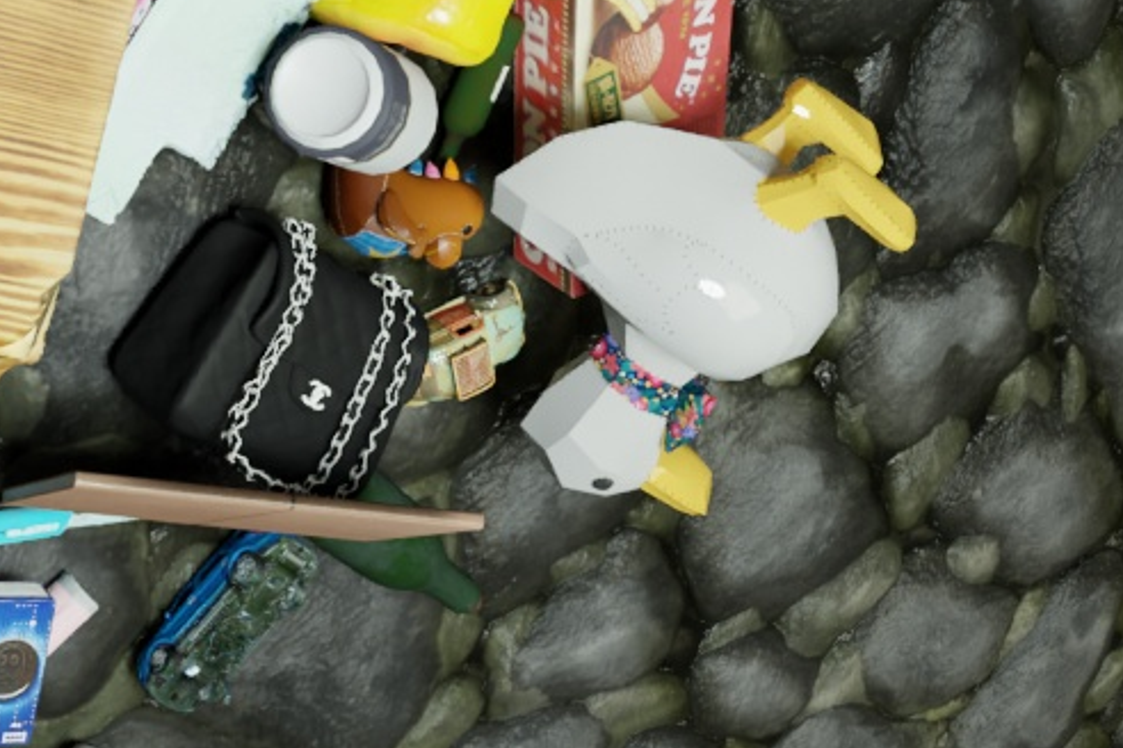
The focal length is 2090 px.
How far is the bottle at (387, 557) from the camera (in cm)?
123.1
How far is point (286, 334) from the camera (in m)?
1.04
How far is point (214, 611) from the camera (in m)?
1.15
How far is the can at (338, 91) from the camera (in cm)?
104.7
